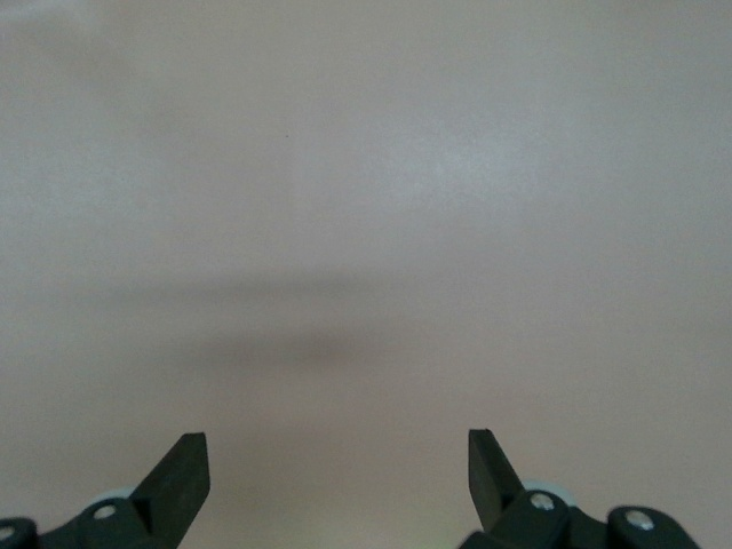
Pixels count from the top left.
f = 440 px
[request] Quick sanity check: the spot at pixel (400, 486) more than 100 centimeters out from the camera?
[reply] no
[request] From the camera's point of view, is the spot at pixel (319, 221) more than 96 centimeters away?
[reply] no
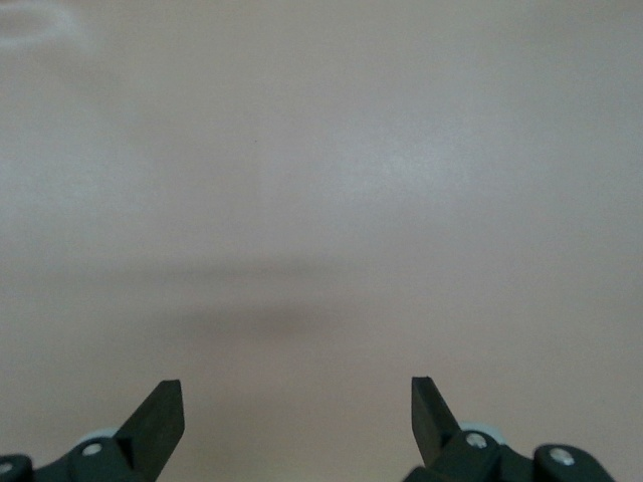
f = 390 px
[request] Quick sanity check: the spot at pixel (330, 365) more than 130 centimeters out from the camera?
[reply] no
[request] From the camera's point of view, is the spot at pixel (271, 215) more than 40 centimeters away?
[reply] yes
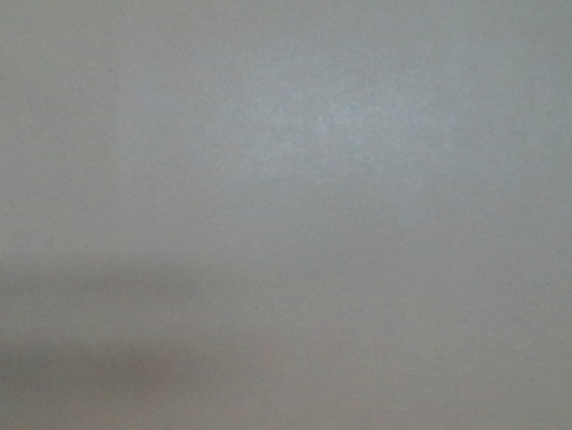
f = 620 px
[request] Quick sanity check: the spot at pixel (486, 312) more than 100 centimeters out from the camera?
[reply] no
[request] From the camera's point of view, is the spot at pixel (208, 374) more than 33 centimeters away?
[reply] yes
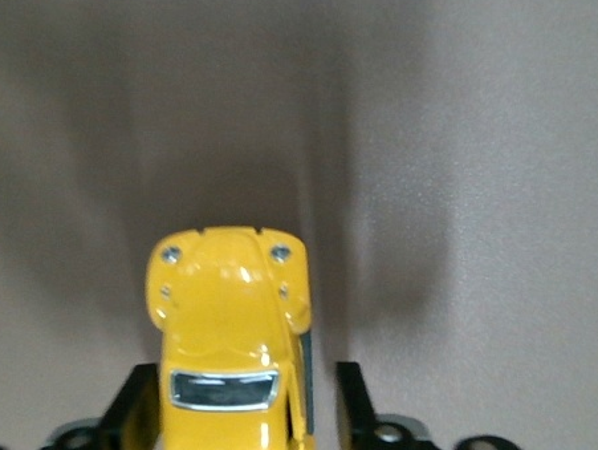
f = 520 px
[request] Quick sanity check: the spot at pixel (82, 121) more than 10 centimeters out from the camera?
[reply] yes
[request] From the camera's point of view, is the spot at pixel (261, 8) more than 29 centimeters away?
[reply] no
